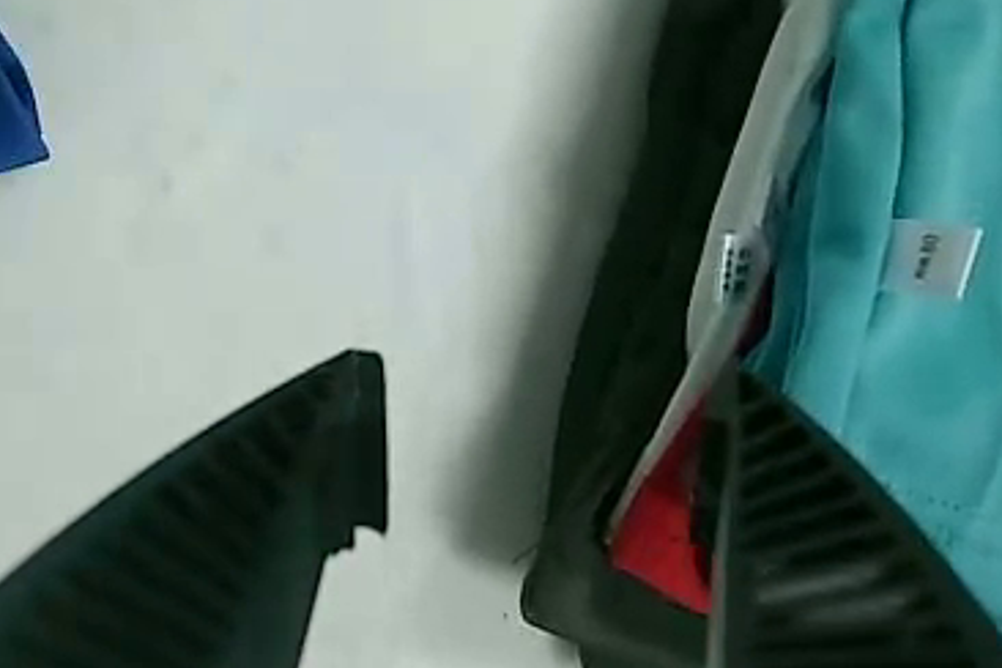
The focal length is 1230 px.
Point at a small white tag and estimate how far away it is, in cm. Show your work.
Position in the image: (929, 253)
Endpoints: (890, 253), (971, 263)
Size in the image = sqrt((971 - 890)^2 + (263 - 253)^2) = 82 px
Physical size ≈ 1.4 cm
Distance = focal length * physical size / size in the image = 1230 * 1.4 / 82 = 21.0 cm
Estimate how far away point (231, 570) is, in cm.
10.2
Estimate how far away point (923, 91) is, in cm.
23.2
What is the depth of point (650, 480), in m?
0.240
